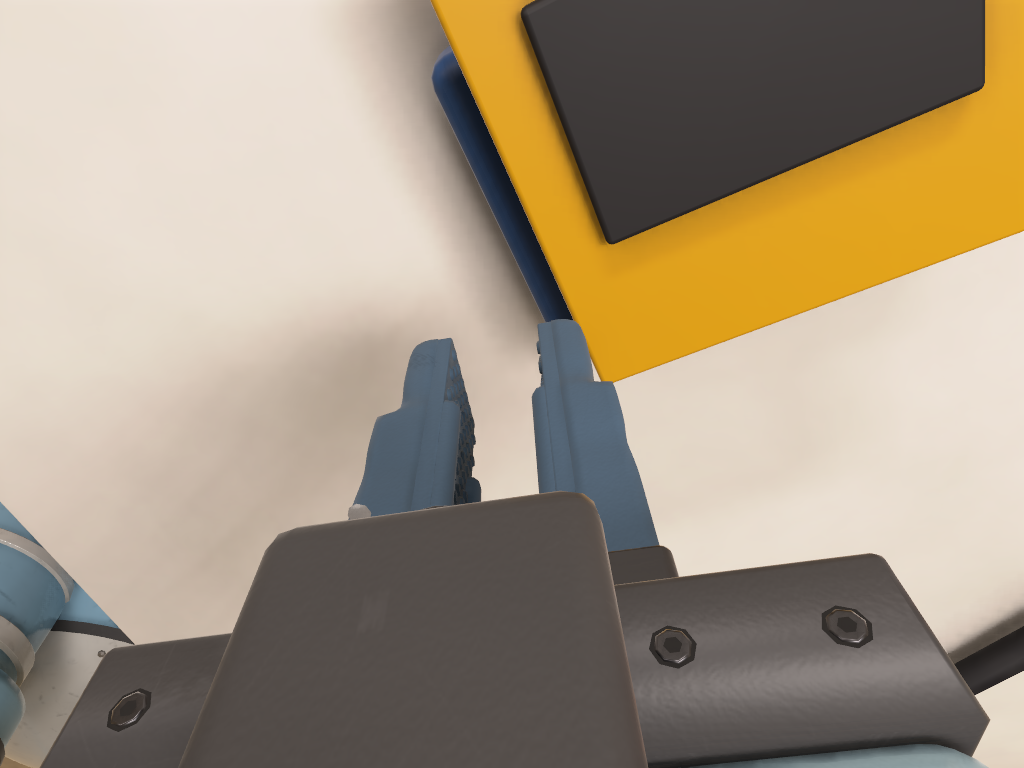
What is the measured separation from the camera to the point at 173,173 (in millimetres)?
247

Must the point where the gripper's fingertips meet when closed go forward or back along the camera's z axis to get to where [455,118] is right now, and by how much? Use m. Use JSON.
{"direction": "forward", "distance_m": 0.048}

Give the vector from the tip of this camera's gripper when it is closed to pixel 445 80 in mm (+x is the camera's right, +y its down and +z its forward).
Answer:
(-19, -96, 40)

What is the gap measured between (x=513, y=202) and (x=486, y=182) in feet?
0.04

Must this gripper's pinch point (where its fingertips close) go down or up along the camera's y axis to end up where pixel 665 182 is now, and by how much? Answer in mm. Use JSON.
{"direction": "up", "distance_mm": 57}

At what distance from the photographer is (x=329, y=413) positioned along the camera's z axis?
0.32 metres

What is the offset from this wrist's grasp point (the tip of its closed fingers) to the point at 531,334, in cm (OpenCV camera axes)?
(1.1, -2.2, 13.7)

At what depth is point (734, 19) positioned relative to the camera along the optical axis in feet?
0.52

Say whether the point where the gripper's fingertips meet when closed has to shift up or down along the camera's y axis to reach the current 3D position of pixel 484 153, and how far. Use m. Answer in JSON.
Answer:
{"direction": "up", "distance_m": 0.077}

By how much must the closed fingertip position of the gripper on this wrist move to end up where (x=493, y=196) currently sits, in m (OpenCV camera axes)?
(-0.005, -0.065, 0.063)

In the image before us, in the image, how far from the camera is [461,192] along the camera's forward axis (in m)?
0.26

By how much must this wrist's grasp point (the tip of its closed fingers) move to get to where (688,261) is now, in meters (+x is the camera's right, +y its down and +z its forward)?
(0.060, -0.038, 0.044)

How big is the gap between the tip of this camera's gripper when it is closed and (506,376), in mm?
150

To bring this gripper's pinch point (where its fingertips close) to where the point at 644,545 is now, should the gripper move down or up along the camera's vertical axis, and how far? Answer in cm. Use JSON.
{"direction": "down", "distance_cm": 2.5}

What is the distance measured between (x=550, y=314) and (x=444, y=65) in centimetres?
9.8

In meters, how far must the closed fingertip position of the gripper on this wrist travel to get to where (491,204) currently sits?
0.09

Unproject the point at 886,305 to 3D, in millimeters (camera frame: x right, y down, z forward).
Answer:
(177, -37, 291)

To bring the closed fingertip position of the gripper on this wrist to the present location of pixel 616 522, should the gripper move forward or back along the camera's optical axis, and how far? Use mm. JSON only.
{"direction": "back", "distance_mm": 66}

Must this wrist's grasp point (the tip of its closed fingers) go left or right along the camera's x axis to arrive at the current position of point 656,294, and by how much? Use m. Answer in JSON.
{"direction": "right", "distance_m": 0.051}
